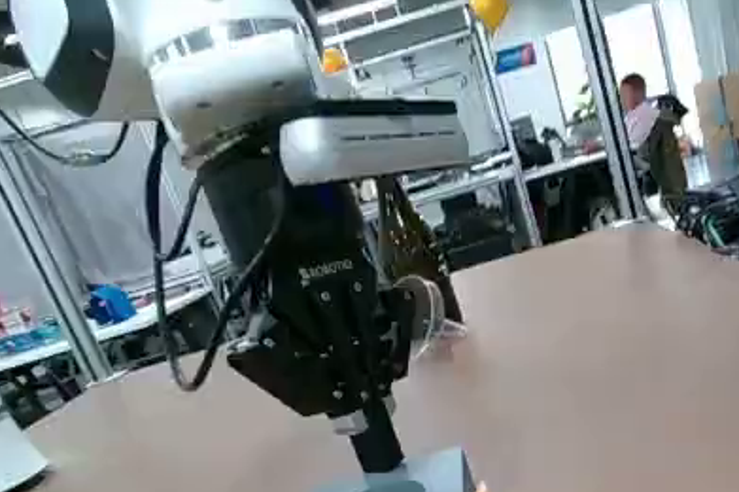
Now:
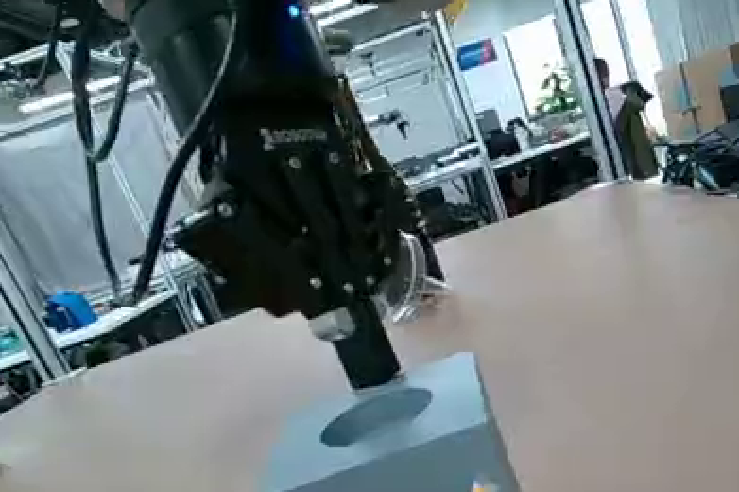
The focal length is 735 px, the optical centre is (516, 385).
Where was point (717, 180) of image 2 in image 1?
[723, 238]
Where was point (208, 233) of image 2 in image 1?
[254, 358]
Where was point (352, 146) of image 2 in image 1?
[374, 270]
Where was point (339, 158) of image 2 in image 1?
[361, 286]
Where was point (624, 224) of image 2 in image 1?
[635, 273]
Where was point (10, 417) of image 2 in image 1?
[59, 419]
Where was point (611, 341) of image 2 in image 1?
[598, 411]
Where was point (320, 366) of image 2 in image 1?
hidden
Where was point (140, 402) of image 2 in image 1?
[179, 417]
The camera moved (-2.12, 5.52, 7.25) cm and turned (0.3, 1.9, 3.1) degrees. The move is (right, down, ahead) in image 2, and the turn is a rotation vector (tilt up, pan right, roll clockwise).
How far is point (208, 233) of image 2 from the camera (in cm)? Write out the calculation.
Match in image 1: (254, 358)
Lens distortion: small
With the camera's turn undone = (254, 358) rotated by (-0.3, -1.9, -3.1) degrees = (225, 377)
Shift in y = 377 - 233 = 144 px
Pixels from centre = 377 - 385 = -8 px
Depth = (focal length × move down - pixels from centre × move ahead) / shift = (735 × 5.52 - (-8) × 7.25) / 144 = (4057.2 - (-58)) / 144 = 4115.2 / 144 = 28.6 cm
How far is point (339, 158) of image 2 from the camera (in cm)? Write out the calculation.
Match in image 1: (361, 286)
Lens distortion: small
With the camera's turn undone = (361, 286) rotated by (-0.3, -1.9, -3.1) degrees = (330, 298)
Shift in y = 298 - 158 = 140 px
Pixels from centre = 298 - 385 = -87 px
Depth = (focal length × move down - pixels from centre × move ahead) / shift = (735 × 5.52 - (-87) × 7.25) / 140 = (4057.2 - (-630.75)) / 140 = 4687.95 / 140 = 33.5 cm
